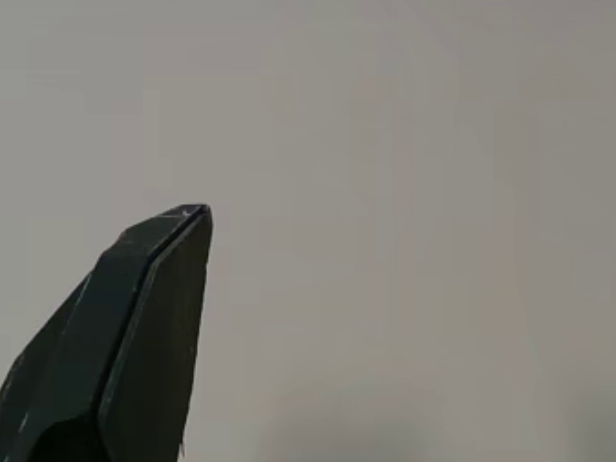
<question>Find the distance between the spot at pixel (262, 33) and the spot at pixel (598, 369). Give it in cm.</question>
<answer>Somewhere around 22 cm.</answer>
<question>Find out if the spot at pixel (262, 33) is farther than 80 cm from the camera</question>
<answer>No.</answer>
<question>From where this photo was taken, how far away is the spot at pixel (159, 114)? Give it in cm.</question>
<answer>Roughly 29 cm from the viewpoint.</answer>
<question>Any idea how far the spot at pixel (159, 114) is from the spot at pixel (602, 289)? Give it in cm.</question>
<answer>I get 18 cm.</answer>
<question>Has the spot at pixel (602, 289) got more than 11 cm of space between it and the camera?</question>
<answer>Yes.</answer>
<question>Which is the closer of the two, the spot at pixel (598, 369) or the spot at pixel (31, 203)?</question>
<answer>The spot at pixel (598, 369).</answer>
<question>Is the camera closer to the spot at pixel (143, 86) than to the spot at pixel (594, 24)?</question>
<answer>Yes.</answer>
